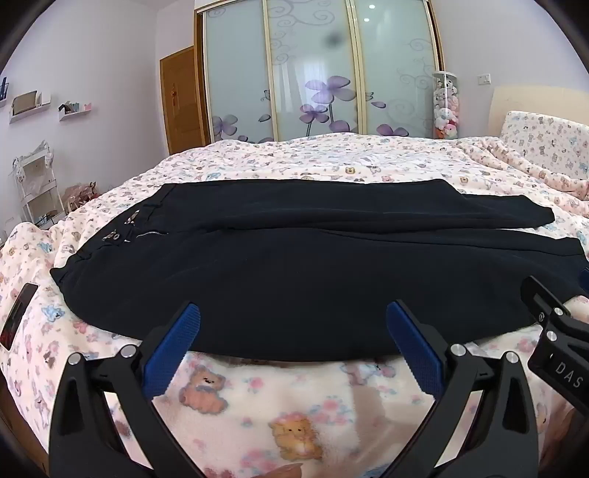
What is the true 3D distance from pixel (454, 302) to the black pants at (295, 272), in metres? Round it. 0.15 m
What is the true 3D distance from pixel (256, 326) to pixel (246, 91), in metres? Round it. 2.37 m
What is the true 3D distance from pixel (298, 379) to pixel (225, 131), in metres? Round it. 2.47 m
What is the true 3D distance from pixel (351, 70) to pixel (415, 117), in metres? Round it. 0.76 m
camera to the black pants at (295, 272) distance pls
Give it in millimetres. 206 mm
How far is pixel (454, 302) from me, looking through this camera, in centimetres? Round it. 16 cm
